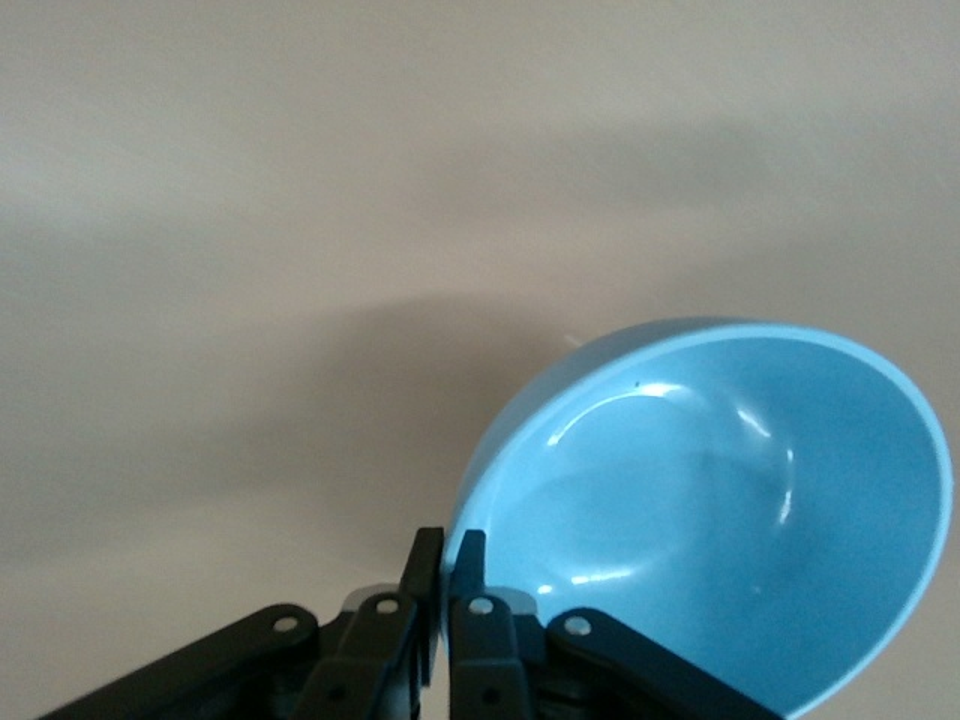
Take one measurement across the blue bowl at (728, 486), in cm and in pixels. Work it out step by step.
True span ≈ 12.9 cm
Opposite edges: (506, 406), (932, 572)
Apparent span = √((932 - 506)² + (572 - 406)²) = 457 px
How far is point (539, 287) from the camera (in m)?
0.247
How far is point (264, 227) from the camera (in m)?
0.225
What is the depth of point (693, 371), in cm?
18.0
